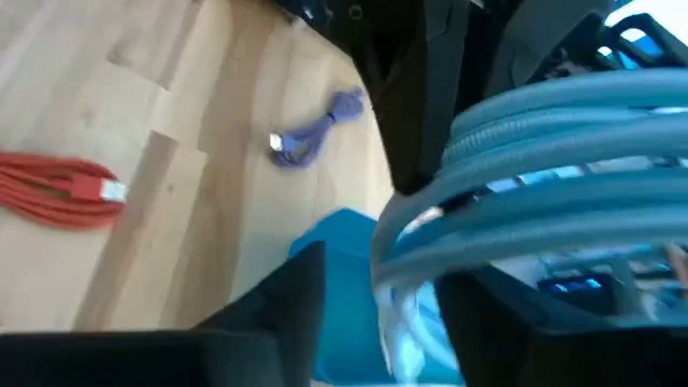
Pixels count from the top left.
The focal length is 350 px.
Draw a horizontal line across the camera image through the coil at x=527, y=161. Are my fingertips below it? yes
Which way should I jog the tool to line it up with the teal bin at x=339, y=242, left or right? left
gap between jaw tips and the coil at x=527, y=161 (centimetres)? about 5.4 centimetres
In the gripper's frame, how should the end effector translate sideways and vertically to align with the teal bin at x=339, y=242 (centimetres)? 2.1 centimetres left, 8.5 centimetres down
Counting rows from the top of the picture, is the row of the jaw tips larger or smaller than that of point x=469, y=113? larger
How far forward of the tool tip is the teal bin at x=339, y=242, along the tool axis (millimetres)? about 165 millimetres
